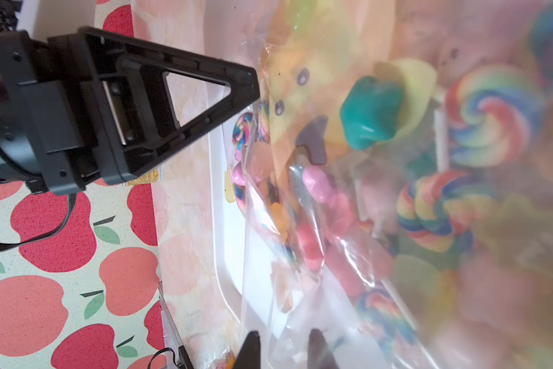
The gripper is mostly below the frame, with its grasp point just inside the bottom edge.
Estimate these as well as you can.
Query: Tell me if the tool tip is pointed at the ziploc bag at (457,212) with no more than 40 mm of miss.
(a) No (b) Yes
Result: (a)
